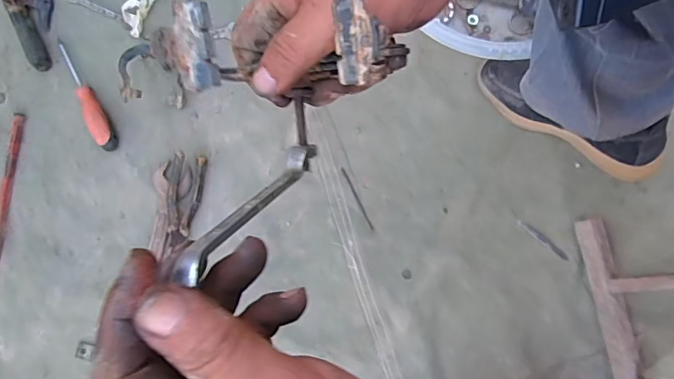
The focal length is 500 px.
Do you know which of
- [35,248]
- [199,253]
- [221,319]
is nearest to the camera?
[221,319]

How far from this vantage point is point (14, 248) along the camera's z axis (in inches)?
28.79

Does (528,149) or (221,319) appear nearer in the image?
(221,319)

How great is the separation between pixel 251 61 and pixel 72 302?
24.60 inches

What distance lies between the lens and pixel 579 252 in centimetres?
70.9

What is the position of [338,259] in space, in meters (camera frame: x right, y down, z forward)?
(0.003, 0.100, 0.715)

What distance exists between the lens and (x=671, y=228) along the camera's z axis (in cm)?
69.2

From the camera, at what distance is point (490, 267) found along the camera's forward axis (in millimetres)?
704

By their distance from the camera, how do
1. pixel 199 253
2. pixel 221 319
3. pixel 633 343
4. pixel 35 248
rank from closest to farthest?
pixel 221 319, pixel 199 253, pixel 633 343, pixel 35 248

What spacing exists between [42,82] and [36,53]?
0.045 meters

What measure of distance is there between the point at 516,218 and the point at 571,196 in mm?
89

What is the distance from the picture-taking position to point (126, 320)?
0.167 meters

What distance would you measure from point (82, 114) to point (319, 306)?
1.527 feet

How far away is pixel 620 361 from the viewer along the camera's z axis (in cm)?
66.7

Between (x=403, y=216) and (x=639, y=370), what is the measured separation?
1.205ft

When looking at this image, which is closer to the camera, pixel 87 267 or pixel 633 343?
pixel 633 343

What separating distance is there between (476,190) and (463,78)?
172 mm

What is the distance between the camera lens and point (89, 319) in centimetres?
73.6

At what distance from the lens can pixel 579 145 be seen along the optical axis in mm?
686

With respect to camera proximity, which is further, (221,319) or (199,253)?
(199,253)

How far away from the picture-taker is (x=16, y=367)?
2.308ft

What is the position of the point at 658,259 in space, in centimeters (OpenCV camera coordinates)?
(44.6, 9.8, 69.1)

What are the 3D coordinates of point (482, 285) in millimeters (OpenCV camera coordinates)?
(203, 134, 698)
